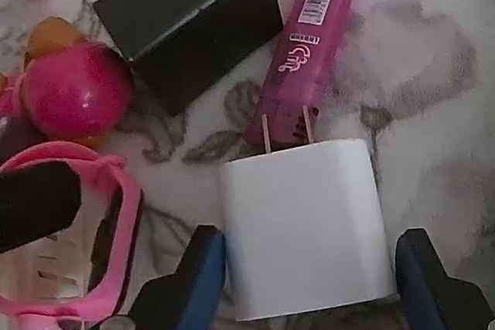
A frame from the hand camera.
How far into the scene is the white charger at (303, 216), counting from the camera? A rough figure will do. Reply in plain English. Answer: The depth is 5 inches.
the white charger at (303, 216) broader than 4 inches
(yes/no) Answer: No
Which one is more in the foreground, the black charger at (196, 13) or the pink watch at (58, 317)? Reply in plain English. Answer: The pink watch sits closer.
